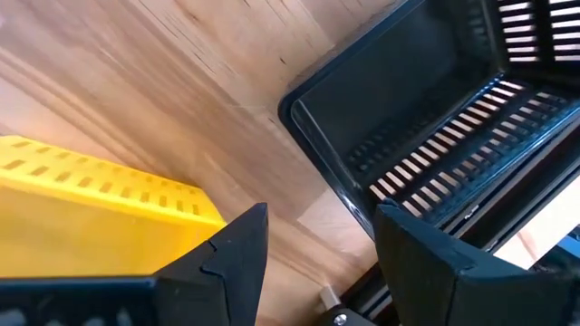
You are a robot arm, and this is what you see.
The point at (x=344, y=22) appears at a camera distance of 0.16 m.
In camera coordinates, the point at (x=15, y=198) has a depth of 0.14 m.
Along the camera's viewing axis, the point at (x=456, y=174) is 0.17 m out.
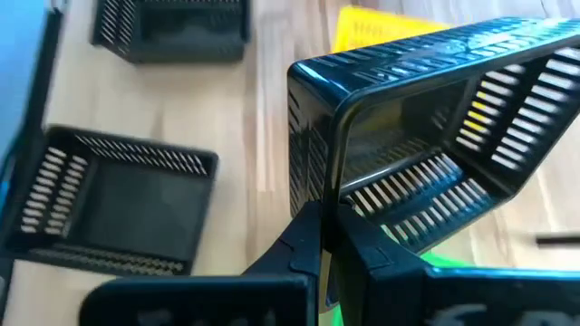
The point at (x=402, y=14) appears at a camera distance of 0.38 m.
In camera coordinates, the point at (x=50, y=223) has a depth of 0.26 m.
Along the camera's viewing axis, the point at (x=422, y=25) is 0.31 m out.
